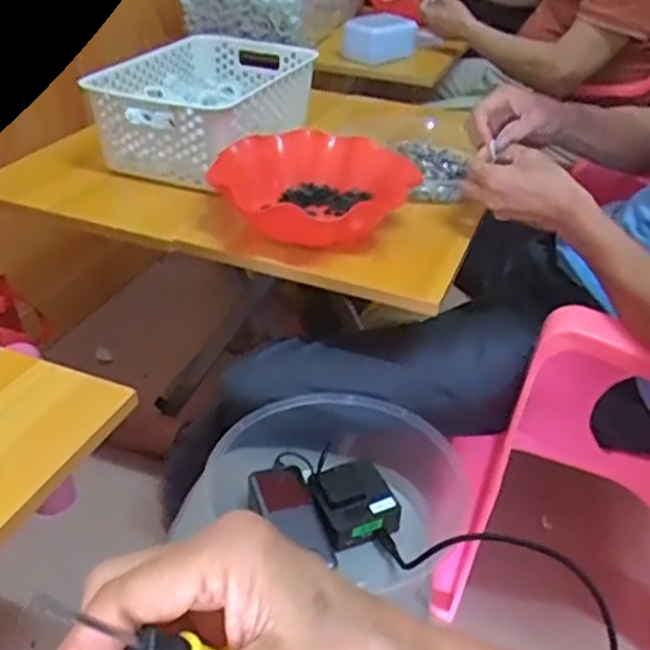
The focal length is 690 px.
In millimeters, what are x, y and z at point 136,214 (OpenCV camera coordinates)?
(-255, -150, 938)

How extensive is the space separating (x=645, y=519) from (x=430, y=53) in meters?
1.106

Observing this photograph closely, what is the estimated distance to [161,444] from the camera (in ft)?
3.851

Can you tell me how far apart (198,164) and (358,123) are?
1.553 ft

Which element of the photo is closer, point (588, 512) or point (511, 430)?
point (511, 430)

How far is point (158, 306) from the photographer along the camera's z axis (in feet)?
4.417

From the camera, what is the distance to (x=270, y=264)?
2.393 ft

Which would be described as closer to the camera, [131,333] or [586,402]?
[586,402]

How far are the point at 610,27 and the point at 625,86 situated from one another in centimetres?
22.6

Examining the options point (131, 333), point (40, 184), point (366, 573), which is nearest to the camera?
point (366, 573)

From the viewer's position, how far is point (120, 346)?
53.42 inches

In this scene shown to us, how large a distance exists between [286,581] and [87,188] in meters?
0.824

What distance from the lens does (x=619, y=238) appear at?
0.671m

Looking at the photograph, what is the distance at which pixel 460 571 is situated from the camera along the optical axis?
0.963m

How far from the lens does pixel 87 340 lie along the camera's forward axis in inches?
53.18

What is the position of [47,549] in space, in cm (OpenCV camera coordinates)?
(-40.7, 32.9, 101.4)

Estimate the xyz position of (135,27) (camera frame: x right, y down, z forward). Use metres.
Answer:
(-0.407, -0.637, 1.483)

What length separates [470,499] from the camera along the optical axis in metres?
0.821

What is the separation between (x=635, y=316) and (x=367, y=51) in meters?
1.016

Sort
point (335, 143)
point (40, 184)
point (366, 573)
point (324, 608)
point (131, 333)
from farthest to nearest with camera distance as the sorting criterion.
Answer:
point (131, 333) → point (40, 184) → point (335, 143) → point (366, 573) → point (324, 608)

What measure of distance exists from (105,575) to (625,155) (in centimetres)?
103.5

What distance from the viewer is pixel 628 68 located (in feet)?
4.426

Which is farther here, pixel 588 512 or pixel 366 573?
pixel 588 512
